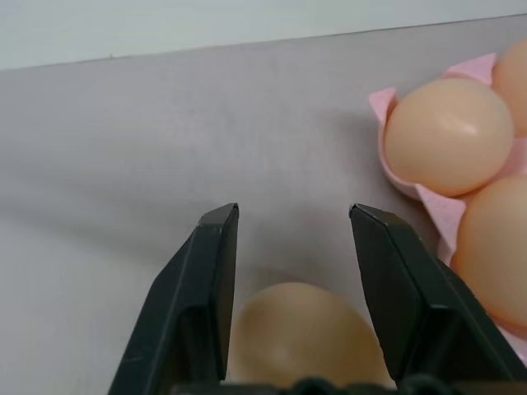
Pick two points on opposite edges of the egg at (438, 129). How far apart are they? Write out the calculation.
Physical span ≈ 3.7 cm
Opposite edges: (392, 112), (507, 156)
Span in the image = √((507 - 392)² + (156 - 112)²) = 123 px
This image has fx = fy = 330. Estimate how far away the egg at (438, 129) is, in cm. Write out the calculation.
Depth = focal length · physical span / span in the image = 330 · 3.7 / 123 = 9.9 cm
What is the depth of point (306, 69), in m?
0.14
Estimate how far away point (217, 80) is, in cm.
13.6
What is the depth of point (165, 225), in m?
0.11
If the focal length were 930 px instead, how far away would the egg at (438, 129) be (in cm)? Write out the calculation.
Depth = focal length · physical span / span in the image = 930 · 3.7 / 123 = 28.0 cm
